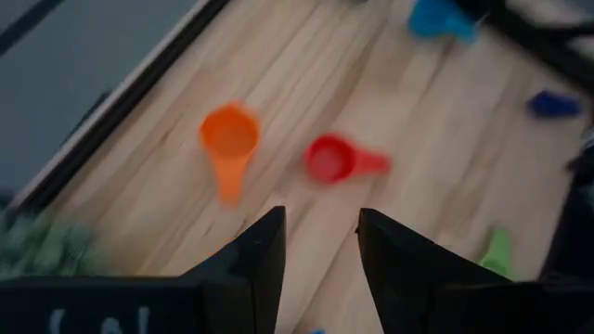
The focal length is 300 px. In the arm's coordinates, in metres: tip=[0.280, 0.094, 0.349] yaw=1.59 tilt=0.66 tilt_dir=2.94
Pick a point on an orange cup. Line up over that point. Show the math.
Orange cup: at (229, 129)
Where the gripper would land: (267, 252)
Offset right in the picture ≈ -0.066 m
Offset up in the picture ≈ 0.181 m
Picture right, in the arm's axes = (cos(yaw), sin(yaw)) = (cos(1.59), sin(1.59)) = (-0.019, 1.000)
Picture up, in the arm's axes = (-sin(yaw), cos(yaw)) = (-1.000, -0.019)
Move = offset right × picture right + offset up × picture up = -0.066 × (-0.019, 1.000) + 0.181 × (-1.000, -0.019) = (-0.180, -0.069) m
Target = tip + move = (0.280, 0.094) + (-0.180, -0.069) = (0.100, 0.025) m
Distance to move = √((-0.180)² + (-0.069)²) = 0.193 m
Lined up already (within 0.02 m)? 0.193 ≥ 0.02, so no
